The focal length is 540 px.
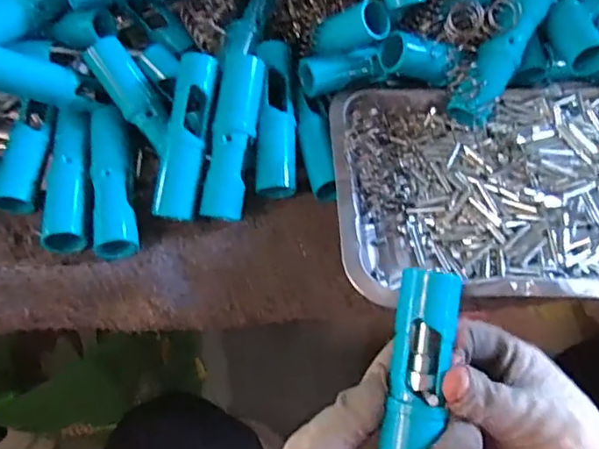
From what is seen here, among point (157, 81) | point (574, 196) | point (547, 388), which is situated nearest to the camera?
point (547, 388)

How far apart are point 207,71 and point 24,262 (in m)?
0.187

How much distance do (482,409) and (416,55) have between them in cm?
24.4

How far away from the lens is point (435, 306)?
26.3 cm

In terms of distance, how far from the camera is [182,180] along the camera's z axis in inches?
15.09

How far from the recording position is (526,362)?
0.299m

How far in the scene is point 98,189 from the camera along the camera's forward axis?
15.29 inches

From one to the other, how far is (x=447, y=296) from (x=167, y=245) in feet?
0.686

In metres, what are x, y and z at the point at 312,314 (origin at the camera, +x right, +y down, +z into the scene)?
(0.010, 0.067, 0.412)

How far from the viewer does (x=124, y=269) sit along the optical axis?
0.381 m

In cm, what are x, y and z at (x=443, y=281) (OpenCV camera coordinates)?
(7.0, 2.7, 26.5)

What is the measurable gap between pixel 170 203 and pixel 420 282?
193 millimetres

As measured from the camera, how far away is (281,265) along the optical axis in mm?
399

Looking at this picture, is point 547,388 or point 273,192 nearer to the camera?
point 547,388

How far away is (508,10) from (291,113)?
17.7 centimetres

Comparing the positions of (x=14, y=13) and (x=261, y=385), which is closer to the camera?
(x=14, y=13)

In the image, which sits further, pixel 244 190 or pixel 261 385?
pixel 261 385

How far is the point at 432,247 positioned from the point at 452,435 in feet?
0.504

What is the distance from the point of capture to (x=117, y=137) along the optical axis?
0.408 meters

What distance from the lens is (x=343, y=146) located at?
38.5 centimetres

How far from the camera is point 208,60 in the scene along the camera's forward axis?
39.6 centimetres

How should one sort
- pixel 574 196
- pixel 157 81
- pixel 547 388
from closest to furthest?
pixel 547 388 < pixel 574 196 < pixel 157 81

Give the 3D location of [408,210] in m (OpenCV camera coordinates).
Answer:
(0.079, -0.010, 0.395)
